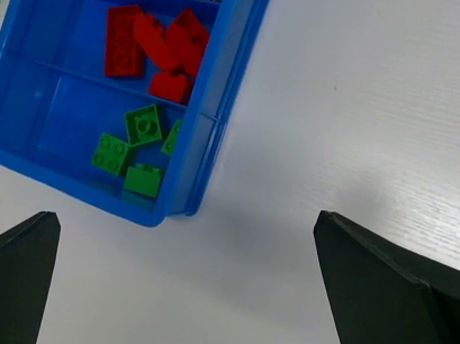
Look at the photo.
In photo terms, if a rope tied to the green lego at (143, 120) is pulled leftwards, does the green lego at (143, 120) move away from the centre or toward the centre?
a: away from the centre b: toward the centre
a
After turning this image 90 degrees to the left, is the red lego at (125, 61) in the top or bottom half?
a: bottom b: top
a
